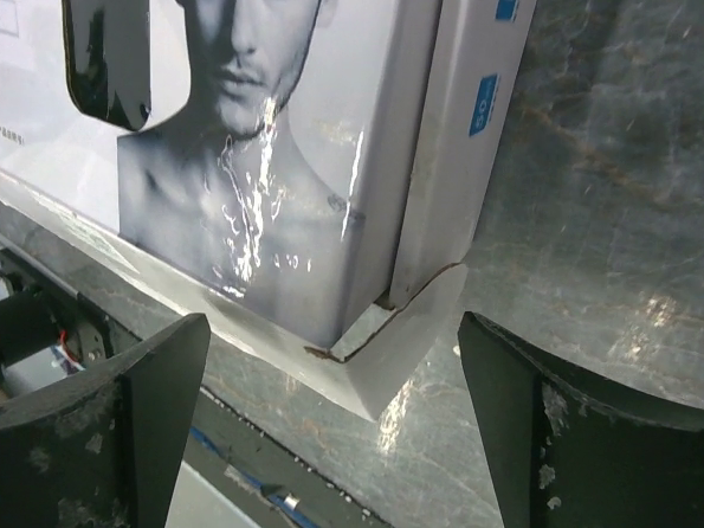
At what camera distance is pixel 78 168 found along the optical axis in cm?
15.7

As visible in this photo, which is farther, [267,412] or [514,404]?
[267,412]

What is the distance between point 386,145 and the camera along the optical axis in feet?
0.33

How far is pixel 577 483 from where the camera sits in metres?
0.08

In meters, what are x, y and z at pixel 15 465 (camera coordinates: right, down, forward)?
(-0.045, 0.027, 0.060)

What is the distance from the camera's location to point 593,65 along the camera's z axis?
0.452ft

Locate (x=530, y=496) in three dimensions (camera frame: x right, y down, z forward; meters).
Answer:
(0.038, 0.049, 0.098)

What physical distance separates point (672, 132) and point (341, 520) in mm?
299

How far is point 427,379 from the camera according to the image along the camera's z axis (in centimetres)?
22.4

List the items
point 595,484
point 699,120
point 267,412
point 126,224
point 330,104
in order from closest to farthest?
point 595,484 → point 330,104 → point 699,120 → point 126,224 → point 267,412

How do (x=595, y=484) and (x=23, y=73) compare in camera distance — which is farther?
(x=23, y=73)

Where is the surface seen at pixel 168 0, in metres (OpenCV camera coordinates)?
(-0.046, -0.066, 0.114)

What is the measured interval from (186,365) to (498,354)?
0.08 m

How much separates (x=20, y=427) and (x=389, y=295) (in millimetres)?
88

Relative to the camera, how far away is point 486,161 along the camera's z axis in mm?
154

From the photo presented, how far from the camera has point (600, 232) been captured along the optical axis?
0.15m

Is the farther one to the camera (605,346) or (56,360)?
(56,360)

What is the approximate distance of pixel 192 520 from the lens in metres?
0.48

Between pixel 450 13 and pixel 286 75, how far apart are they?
0.04 metres

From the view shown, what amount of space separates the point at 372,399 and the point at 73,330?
0.42 meters

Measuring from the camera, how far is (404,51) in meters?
0.09

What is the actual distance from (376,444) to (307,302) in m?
0.18

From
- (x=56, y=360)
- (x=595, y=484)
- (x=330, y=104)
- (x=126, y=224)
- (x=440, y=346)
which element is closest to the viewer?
(x=595, y=484)
